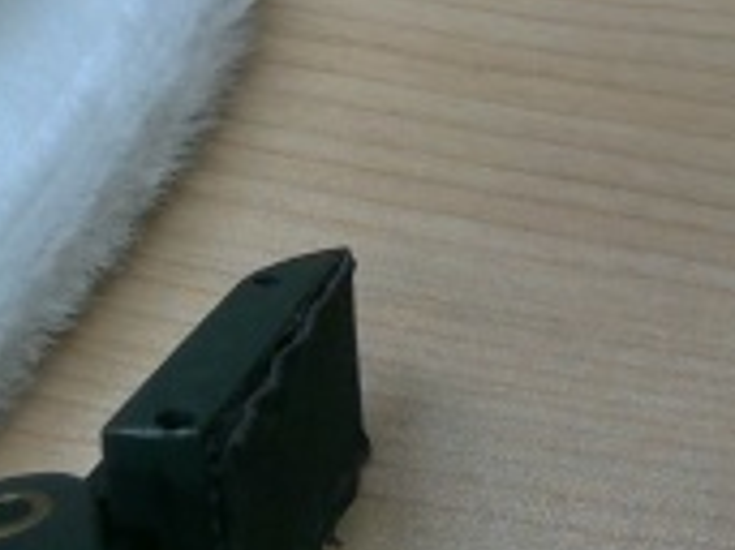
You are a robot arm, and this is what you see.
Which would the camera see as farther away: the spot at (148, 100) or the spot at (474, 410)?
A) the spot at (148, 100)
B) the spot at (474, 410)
A)
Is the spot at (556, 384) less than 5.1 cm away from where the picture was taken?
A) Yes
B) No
B)
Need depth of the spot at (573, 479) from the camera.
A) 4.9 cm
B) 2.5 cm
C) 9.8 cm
C)
